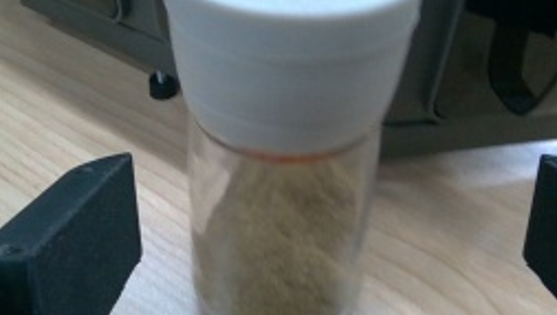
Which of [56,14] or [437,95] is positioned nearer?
[437,95]

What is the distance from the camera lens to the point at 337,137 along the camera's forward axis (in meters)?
0.100

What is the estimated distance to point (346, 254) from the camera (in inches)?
5.35

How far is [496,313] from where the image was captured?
0.168 meters

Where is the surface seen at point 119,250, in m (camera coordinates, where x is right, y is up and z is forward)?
(-0.029, -0.017, 0.090)

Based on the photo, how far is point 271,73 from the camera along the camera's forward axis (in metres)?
0.085

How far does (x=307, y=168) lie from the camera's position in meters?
0.105

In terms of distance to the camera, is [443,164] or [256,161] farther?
[443,164]

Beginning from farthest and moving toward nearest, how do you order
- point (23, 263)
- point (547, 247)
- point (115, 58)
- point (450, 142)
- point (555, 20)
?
point (115, 58), point (450, 142), point (555, 20), point (547, 247), point (23, 263)

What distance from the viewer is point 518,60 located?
0.168 m

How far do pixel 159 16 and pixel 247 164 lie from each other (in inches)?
5.38

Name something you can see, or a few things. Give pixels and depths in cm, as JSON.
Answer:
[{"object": "jar", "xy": [293, 109], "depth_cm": 9.1}, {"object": "rack", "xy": [531, 20], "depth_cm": 15.7}]

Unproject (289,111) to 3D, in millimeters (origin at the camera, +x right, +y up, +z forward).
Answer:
(2, 9, 91)

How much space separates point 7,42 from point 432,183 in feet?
0.835

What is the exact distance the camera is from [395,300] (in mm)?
171

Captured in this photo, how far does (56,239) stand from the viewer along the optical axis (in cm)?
6.9

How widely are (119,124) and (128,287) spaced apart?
3.66 inches
